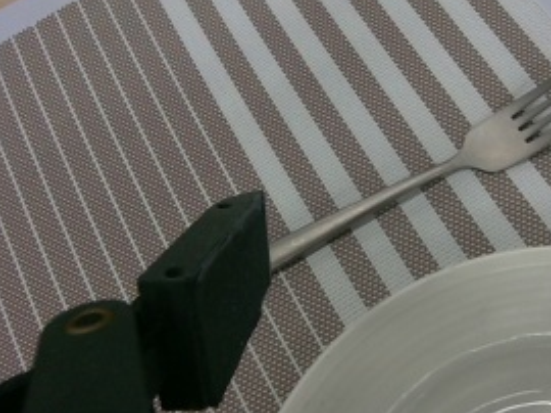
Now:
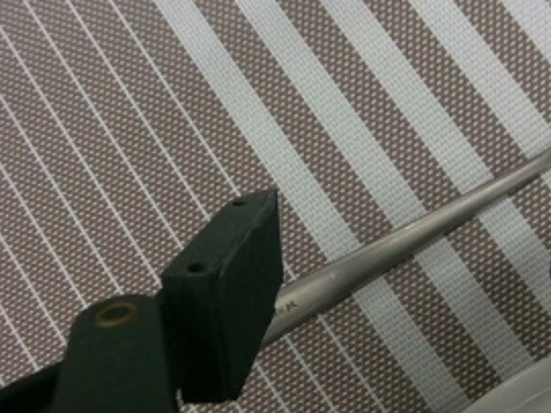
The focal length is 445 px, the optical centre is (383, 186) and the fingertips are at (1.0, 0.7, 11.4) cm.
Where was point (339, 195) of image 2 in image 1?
[303, 187]
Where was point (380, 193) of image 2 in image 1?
[332, 186]
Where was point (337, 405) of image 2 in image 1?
[292, 350]
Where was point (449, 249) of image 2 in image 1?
[378, 228]
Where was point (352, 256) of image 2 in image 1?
[306, 229]
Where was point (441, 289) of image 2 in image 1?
[371, 256]
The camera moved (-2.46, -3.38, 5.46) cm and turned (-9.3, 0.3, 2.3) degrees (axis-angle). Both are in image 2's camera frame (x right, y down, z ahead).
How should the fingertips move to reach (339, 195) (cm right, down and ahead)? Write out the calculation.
Same point in image 1: (303, 187)
Lens distortion: small
With the camera's turn undone = (303, 187) rotated by (9.3, -0.3, -2.3) degrees = (298, 117)
Disparity in y = 117 - 195 = -78 px
Pixels from centre = 117 - 186 = -69 px
Depth = (focal length · move down - pixels from centre · move ahead) / disparity = (445 · (-3.38) - (-69) · 5.46) / (-78) = (-1504.1 - (-376.74)) / (-78) = -1127.36 / (-78) = 14.5 cm
Right of the camera = (x - centre x) · depth / focal length = (339 - 383) · 14.5 / 445 = -1.4 cm
Down from the camera = (y - centre y) · depth / focal length = (195 - 186) · 14.5 / 445 = 0.3 cm
From the fingertips = (right, down, depth) - fingertips = (-1.4, 0.3, 14.5) - (1.0, 0.7, 11.4) = (-2.4, -0.4, 3.1) cm
Would closing now pinch that exact spot? no
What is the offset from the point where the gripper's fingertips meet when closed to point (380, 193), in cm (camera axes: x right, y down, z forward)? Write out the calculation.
Same point in image 1: (332, 186)
Lens distortion: small
With the camera's turn undone = (332, 186) rotated by (9.3, -0.3, -2.3) degrees = (328, 115)
Disparity in y = 115 - 193 = -78 px
Pixels from centre = 115 - 186 = -71 px
Depth = (focal length · move down - pixels from centre · move ahead) / disparity = (445 · (-3.38) - (-71) · 5.46) / (-78) = (-1504.1 - (-387.66)) / (-78) = -1116.44 / (-78) = 14.3 cm
Right of the camera = (x - centre x) · depth / focal length = (380 - 383) · 14.3 / 445 = -0.1 cm
Down from the camera = (y - centre y) · depth / focal length = (193 - 186) · 14.3 / 445 = 0.2 cm
From the fingertips = (right, down, depth) - fingertips = (-0.1, 0.2, 14.3) - (1.0, 0.7, 11.4) = (-1.1, -0.5, 2.9) cm
Would closing now pinch that exact spot? no
